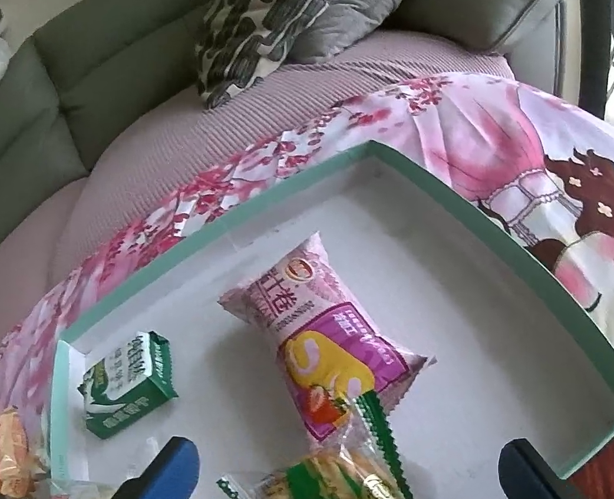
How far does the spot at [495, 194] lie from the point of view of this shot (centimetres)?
21.1 centimetres
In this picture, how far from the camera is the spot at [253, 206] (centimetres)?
24.8 centimetres
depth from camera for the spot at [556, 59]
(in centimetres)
48.7 centimetres
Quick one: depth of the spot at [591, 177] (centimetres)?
19.6 centimetres
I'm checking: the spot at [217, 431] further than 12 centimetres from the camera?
Yes
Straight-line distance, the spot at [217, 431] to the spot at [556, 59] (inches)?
29.4 inches
